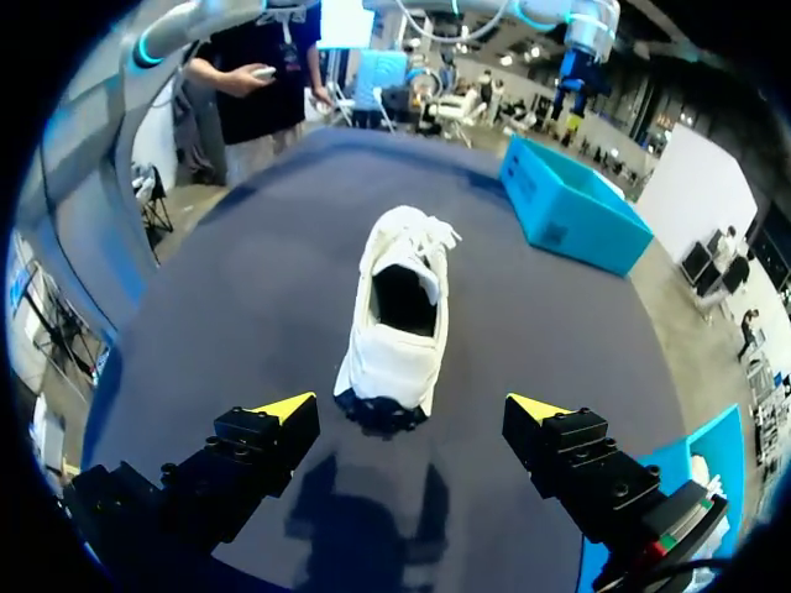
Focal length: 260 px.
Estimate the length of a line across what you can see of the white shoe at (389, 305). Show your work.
True size ≈ 7.4 cm
Edges: (356, 298), (447, 317)
Apparent size = √((447 − 356)² + (317 − 298)²) = 93 px
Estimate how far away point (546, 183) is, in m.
0.403
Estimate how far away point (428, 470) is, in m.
0.200
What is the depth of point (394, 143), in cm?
72.3
